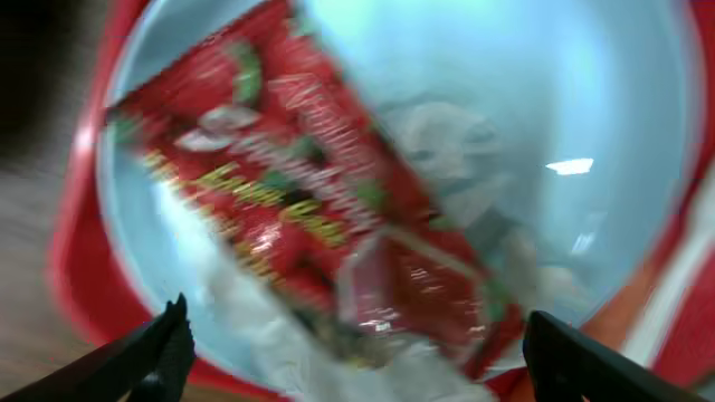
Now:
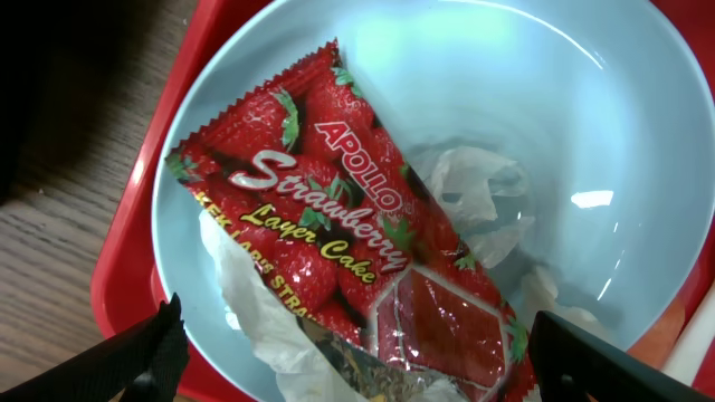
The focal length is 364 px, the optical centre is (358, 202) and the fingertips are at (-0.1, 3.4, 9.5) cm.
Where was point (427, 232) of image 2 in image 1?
[398, 192]
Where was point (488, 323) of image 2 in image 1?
[464, 283]
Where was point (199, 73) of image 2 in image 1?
[140, 23]
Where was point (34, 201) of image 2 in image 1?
out of view
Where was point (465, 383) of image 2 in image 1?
[441, 344]
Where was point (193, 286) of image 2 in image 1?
[158, 258]
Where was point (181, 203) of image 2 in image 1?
[133, 174]
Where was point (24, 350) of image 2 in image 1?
out of view
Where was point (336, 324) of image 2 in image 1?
[306, 290]
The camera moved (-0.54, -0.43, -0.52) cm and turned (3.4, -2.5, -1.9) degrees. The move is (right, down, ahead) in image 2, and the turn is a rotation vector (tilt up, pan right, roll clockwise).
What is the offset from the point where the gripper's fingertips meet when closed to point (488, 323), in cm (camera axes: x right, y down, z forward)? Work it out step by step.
In image 1: (464, 283)
Lens distortion: small, but the parallax is too slight for a reliable depth
Depth ≈ 11.8 cm
Right of the camera = (x − centre x) × depth / focal length = (488 − 358) × 11.8 / 364 = 4.2 cm
Down from the camera = (y − centre y) × depth / focal length = (323 − 202) × 11.8 / 364 = 3.9 cm
From the fingertips = (right, down, depth) − fingertips = (4.2, 3.9, 11.8) − (-0.1, 3.4, 9.5) = (4.3, 0.5, 2.3) cm
Between the fingers? no
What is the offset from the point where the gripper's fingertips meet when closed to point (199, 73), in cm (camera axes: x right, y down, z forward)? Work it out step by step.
In image 1: (140, 23)
Lens distortion: small
With the camera's turn undone = (140, 23) rotated by (-3.4, 2.5, 1.9) degrees = (172, 47)
Parallax in x = 172 − 199 = -27 px
Pixels from centre = 172 − 358 = -186 px
Depth = (focal length × move right − pixels from centre × move ahead) / parallax = (364 × (-0.54) − (-186) × (-0.52)) / (-27) = (-196.56 − 96.72) / (-27) = -293.28 / (-27) = 10.9 cm
Right of the camera = (x − centre x) × depth / focal length = (199 − 358) × 10.9 / 364 = -4.8 cm
Down from the camera = (y − centre y) × depth / focal length = (73 − 202) × 10.9 / 364 = -3.9 cm
From the fingertips = (right, down, depth) − fingertips = (-4.8, -3.9, 10.9) − (-0.1, 3.4, 9.5) = (-4.7, -7.3, 1.4) cm
Between the fingers? no
